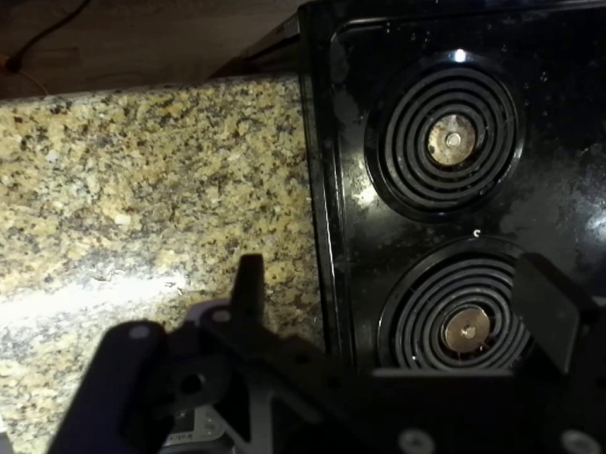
Any cooker in view? yes
Give me the depth of the spot at pixel (575, 207). In millimeters, please. Around 518 mm.
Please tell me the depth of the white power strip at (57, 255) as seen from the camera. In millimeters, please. The camera can't see the white power strip from here.
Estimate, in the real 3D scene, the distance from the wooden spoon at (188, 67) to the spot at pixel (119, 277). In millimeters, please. There isn't a wooden spoon in this view.
